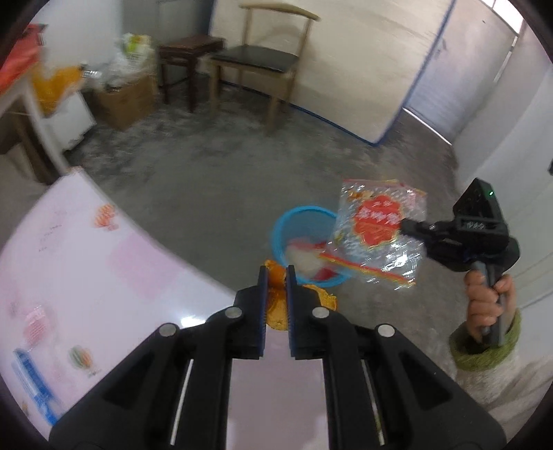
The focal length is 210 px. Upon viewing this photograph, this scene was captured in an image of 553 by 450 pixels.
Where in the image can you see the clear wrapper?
(377, 232)

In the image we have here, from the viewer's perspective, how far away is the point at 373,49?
81.6 cm

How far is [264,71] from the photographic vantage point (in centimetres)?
77.6

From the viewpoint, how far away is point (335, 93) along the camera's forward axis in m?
1.127

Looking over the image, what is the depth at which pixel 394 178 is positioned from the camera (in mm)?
1163

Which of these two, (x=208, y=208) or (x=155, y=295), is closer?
(x=155, y=295)

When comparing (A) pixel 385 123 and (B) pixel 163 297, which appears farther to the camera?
(A) pixel 385 123

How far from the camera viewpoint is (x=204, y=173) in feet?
2.983

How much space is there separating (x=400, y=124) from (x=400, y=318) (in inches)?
68.66

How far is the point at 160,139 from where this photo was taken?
0.974 metres

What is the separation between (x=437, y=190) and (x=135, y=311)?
1743mm

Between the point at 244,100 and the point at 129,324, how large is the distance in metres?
1.436

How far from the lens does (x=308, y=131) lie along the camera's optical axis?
3.964 feet

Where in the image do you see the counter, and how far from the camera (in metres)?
(104, 277), 0.205 metres

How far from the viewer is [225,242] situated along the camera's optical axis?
77.0 cm

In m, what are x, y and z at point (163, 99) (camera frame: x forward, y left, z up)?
(1.158, 0.801, 0.849)

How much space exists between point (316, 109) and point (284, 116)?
0.745 feet

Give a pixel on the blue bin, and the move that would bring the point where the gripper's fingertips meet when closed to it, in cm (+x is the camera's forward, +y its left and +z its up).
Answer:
(294, 222), offset (52.6, -5.2, 3.2)

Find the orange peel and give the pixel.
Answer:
(277,277)

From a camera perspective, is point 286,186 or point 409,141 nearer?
point 286,186

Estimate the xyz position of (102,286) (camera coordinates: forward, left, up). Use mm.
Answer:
(199, 230, -86)
